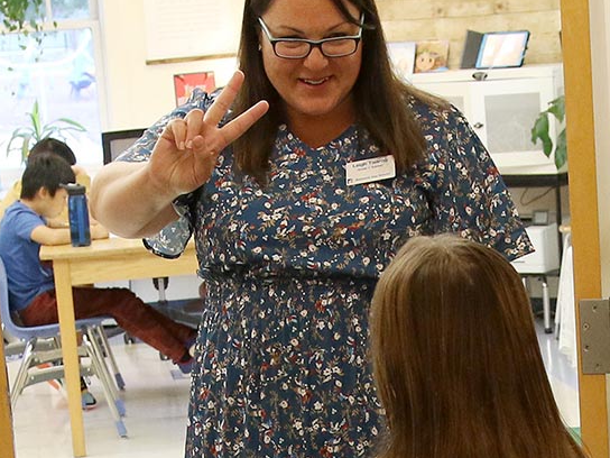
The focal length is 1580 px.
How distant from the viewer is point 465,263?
1565 mm

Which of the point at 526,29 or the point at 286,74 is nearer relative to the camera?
the point at 286,74

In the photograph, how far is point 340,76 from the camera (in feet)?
7.14

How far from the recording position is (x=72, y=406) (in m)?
5.88

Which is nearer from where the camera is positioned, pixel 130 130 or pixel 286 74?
pixel 286 74

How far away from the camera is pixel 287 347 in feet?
7.11

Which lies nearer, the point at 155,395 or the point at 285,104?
the point at 285,104

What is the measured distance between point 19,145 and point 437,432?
7136 millimetres

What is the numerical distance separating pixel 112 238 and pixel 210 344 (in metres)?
3.90

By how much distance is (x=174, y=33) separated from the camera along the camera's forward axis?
27.4 ft

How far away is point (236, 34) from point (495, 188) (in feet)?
19.8

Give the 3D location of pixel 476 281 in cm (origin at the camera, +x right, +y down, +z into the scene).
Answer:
(17, 5, 156)

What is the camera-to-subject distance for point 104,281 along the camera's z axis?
6.01m

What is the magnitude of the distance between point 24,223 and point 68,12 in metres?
2.69

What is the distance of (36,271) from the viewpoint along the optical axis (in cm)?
622

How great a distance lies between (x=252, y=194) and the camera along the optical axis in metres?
2.17

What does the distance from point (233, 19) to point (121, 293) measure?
7.98 feet

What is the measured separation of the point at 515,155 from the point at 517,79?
37 centimetres

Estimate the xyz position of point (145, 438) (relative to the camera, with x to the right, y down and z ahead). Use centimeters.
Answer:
(-60, 80, 611)

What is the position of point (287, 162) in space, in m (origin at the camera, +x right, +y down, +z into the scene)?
(-0.02, -0.09, 2.19)

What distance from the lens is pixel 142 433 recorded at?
619 centimetres
